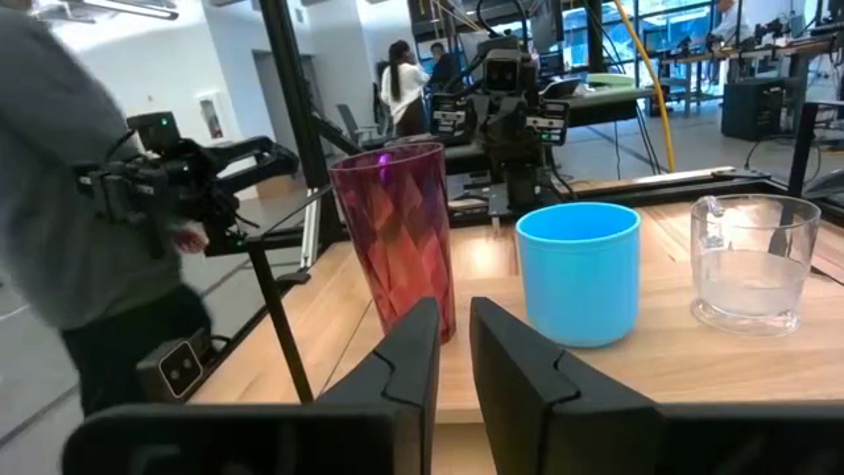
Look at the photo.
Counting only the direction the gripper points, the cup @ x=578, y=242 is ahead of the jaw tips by 7 in.
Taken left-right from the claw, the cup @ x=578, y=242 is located 4 in right.
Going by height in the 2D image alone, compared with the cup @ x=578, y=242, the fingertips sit lower.
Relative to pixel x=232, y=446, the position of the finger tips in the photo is higher.
